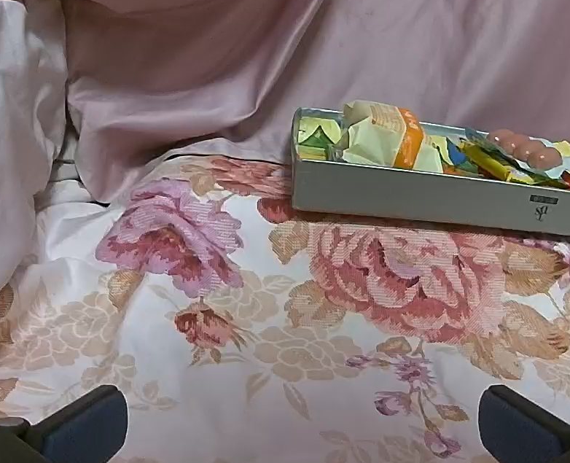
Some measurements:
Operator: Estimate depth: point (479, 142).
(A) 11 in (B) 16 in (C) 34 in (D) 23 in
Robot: B
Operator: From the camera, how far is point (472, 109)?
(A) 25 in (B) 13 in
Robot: A
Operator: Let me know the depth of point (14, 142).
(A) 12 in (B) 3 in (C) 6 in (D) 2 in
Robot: A
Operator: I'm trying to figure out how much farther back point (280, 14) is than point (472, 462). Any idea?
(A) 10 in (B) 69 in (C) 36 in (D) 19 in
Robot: A
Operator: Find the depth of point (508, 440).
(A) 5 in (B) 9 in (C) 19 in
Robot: A
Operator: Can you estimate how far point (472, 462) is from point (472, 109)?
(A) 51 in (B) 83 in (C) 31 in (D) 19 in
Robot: D
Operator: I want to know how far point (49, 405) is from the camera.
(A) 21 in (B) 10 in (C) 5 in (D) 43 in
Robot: B
